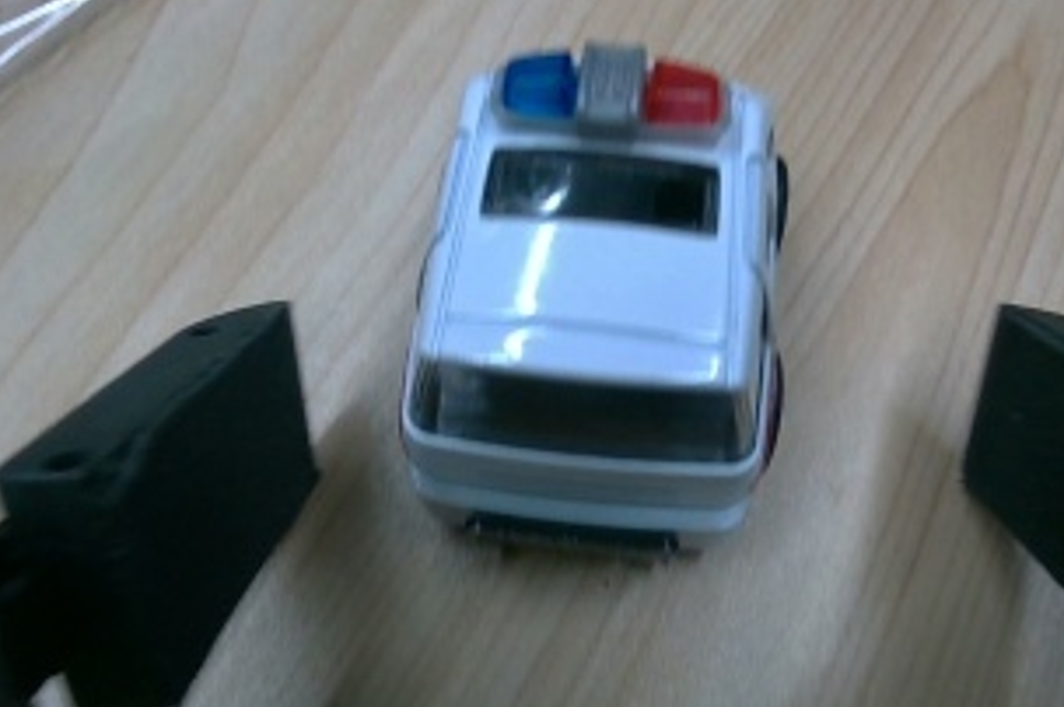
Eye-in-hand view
the small white toy police car seen at 600,320 width estimate (millimeters): 39
the small white toy police car seen at 600,320 z-depth (millimeters): 81
est. length of the small white toy police car seen at 600,320 (millimeters): 60
